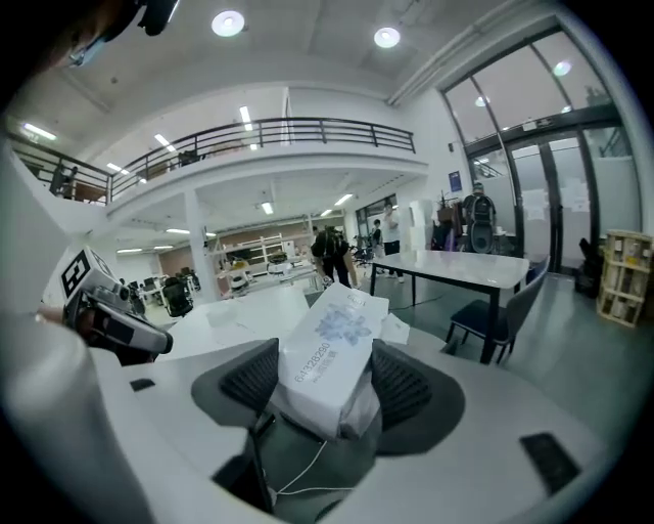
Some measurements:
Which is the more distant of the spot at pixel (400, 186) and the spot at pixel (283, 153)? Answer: The spot at pixel (400, 186)
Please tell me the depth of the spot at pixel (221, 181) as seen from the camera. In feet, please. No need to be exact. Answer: 7 feet
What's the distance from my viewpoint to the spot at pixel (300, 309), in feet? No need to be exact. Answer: 2 feet
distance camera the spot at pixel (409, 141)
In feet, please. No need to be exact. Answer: 11 feet
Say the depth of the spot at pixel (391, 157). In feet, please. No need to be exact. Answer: 10 feet
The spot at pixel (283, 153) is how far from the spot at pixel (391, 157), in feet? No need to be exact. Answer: 8 feet
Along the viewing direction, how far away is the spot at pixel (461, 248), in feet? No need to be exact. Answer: 9 feet
